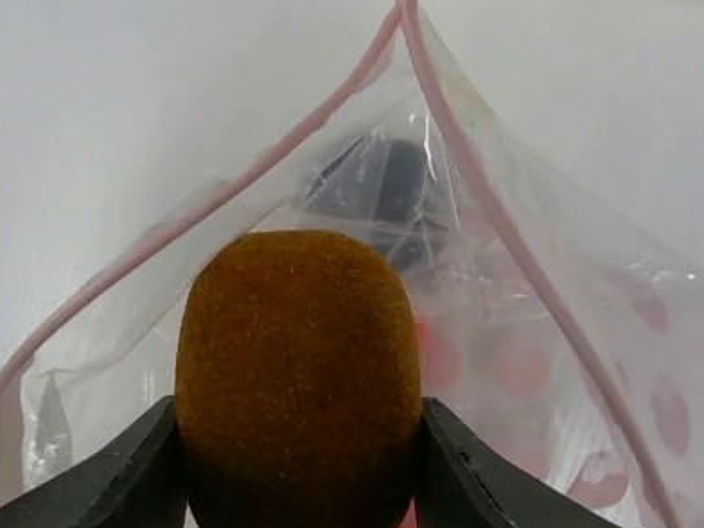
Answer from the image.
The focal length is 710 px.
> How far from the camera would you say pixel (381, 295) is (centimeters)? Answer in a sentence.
Pixel (381, 295) is at a depth of 12.4 cm.
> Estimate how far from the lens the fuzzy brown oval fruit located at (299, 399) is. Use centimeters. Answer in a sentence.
The estimated depth of the fuzzy brown oval fruit located at (299, 399) from the camera is 11.6 cm.
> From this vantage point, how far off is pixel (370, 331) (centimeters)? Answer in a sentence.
The depth of pixel (370, 331) is 12.1 cm.
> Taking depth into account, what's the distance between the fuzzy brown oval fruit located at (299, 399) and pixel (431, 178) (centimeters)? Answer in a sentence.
Measured in 3D, the distance from the fuzzy brown oval fruit located at (299, 399) to pixel (431, 178) is 24.0 cm.
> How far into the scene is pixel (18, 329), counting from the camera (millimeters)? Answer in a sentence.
From where the picture was taken, pixel (18, 329) is about 354 mm away.
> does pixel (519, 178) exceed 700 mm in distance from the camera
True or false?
False
